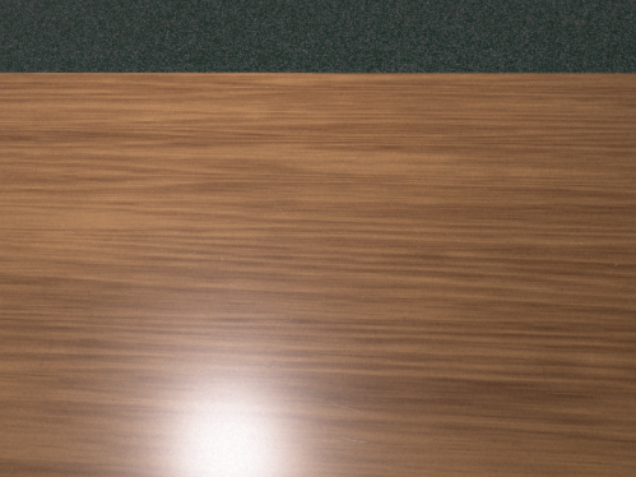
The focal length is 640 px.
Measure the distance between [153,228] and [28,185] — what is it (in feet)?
0.303

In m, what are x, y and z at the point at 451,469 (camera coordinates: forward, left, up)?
(0.218, -0.045, -0.078)

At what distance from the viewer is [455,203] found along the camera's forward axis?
348mm

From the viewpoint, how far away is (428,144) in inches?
15.72

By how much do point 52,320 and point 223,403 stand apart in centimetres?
9.2

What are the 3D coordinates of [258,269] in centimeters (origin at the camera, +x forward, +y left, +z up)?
(30.4, 2.8, -1.5)

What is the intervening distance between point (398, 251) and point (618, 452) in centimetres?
12.9

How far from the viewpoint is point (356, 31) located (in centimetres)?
285.2

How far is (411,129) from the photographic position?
1.363 feet

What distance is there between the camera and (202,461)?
220 millimetres

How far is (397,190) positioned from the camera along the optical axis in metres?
0.358

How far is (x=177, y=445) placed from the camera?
225mm

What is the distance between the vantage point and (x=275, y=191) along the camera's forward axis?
0.358 metres

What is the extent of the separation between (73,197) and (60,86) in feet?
0.529

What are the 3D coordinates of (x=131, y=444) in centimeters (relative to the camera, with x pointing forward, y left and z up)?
(22.5, 6.7, -7.4)

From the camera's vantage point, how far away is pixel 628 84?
465mm
